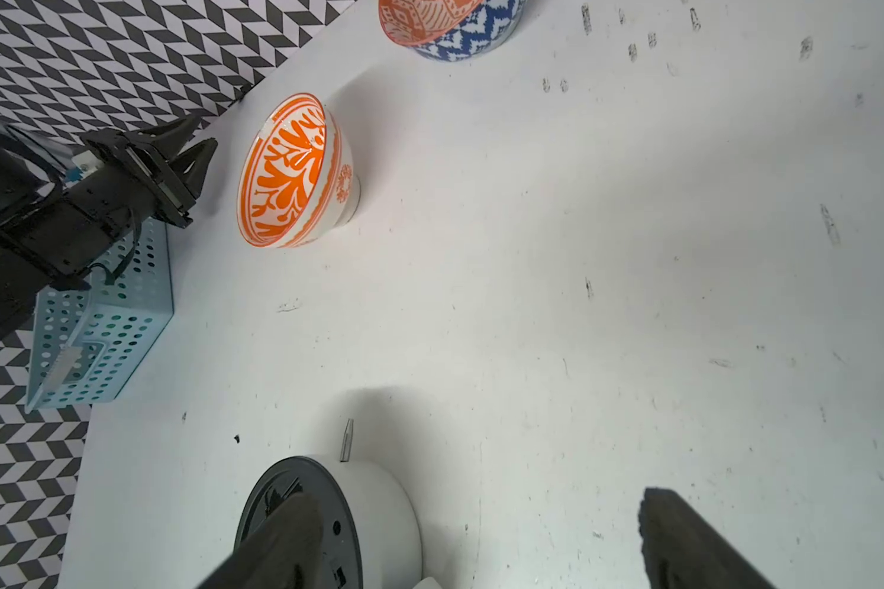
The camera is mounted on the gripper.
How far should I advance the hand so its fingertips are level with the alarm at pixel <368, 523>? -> The alarm at pixel <368, 523>: 64 mm.
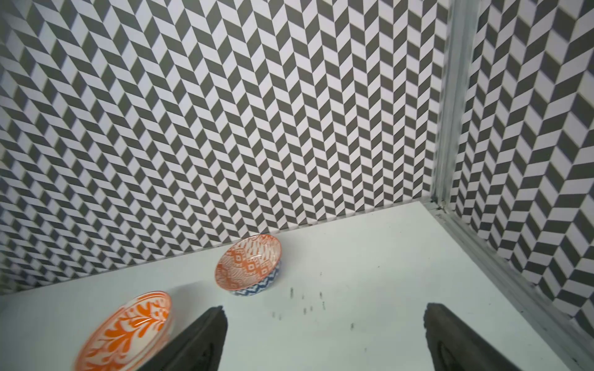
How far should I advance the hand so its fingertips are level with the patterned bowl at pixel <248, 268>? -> The patterned bowl at pixel <248, 268>: 240 mm.
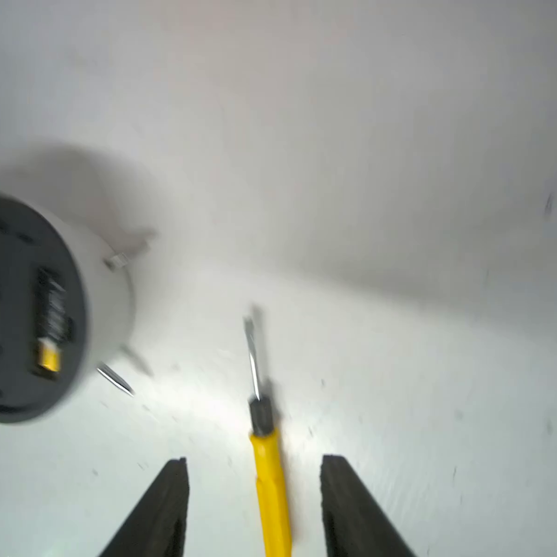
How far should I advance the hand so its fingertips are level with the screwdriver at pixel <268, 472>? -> The screwdriver at pixel <268, 472>: 59 mm.
